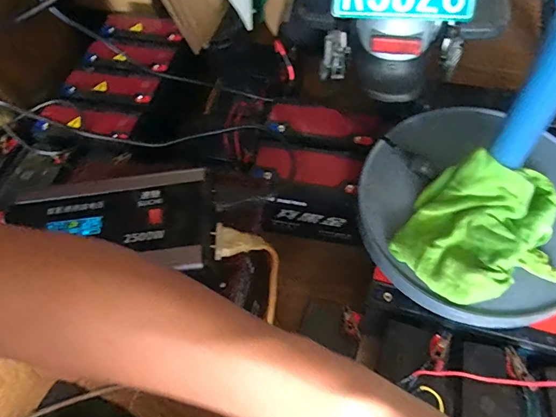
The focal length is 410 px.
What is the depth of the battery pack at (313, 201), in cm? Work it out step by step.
Edges: (254, 170), (358, 170)
Physical size ≈ 16.8 cm
Size in pixels = 358 - 254 = 104 px
Depth = focal length * physical size / size in pixels = 410 * 16.8 / 104 = 66.2 cm
